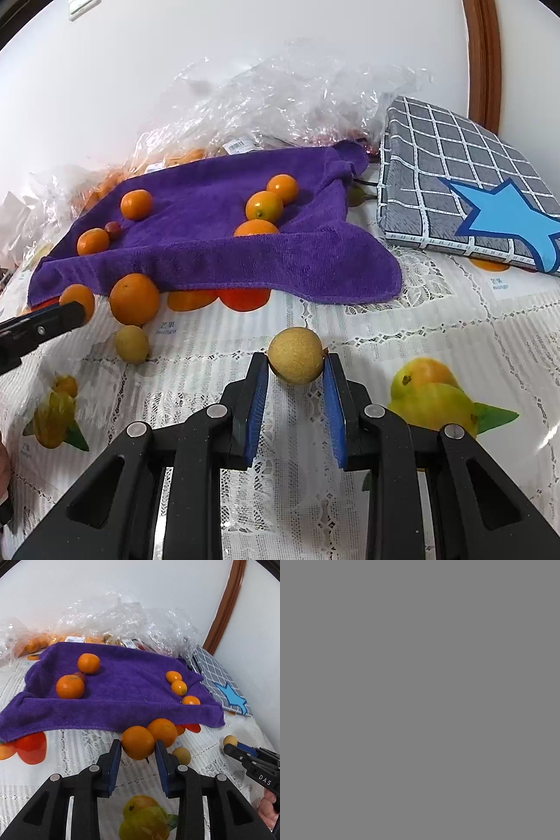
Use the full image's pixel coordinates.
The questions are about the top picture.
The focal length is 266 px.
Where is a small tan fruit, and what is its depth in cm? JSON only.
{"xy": [296, 355], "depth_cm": 11.2}
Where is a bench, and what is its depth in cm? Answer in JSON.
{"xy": [441, 301], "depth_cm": 15.8}
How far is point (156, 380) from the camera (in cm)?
14.2
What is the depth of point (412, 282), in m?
0.17
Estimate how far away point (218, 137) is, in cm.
37.1
